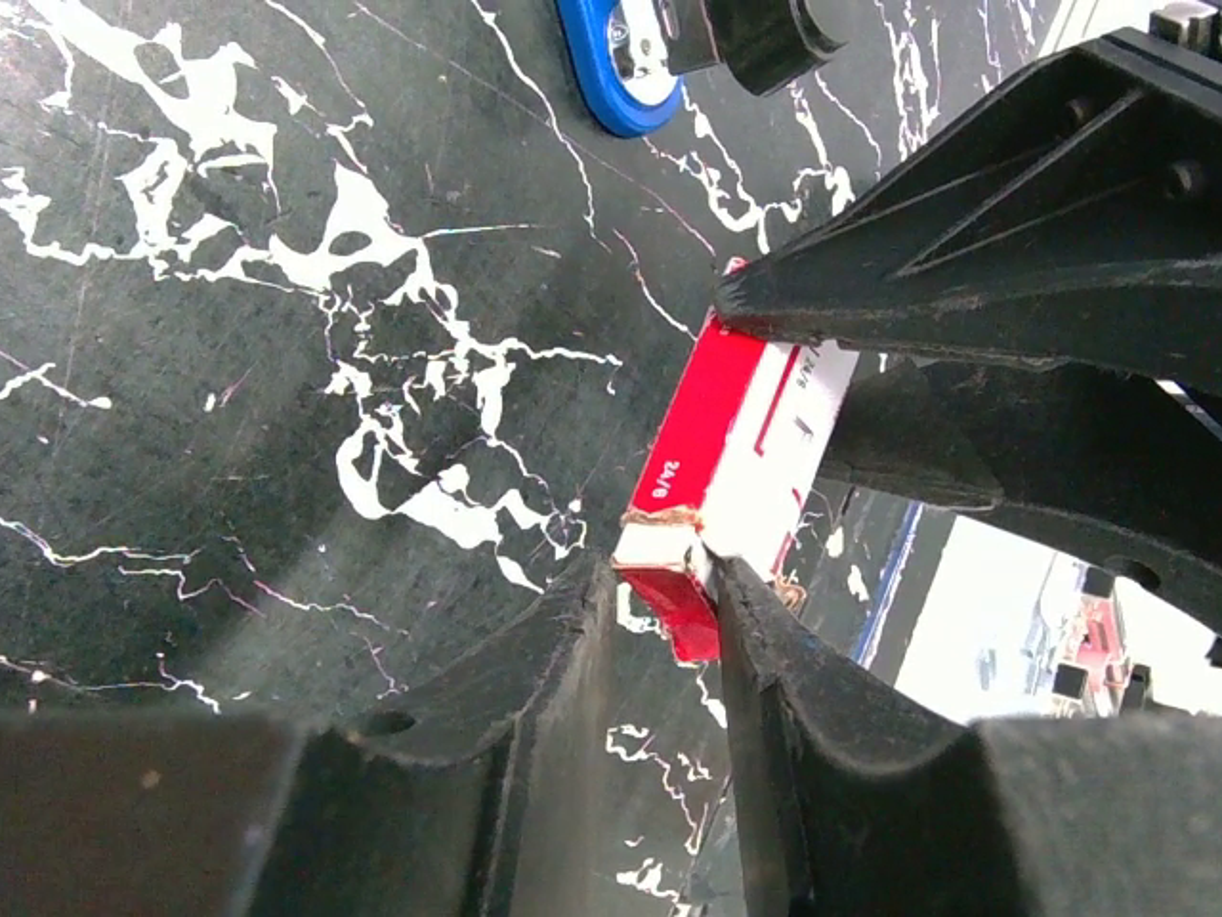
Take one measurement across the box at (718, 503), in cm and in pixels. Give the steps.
Actual size ≈ 5.8 cm
Edge pixels: (667, 634), (781, 344)
Size in the image = √((781 − 667)² + (634 − 344)²) = 312 px
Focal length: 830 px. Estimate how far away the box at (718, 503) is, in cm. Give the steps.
Distance = focal length × actual size / size in the image = 830 × 5.8 / 312 = 15.4 cm
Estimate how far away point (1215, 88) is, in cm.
12.1
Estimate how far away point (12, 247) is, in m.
0.13
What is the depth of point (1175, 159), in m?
0.12
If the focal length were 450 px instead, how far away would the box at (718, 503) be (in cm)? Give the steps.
Distance = focal length × actual size / size in the image = 450 × 5.8 / 312 = 8.4 cm
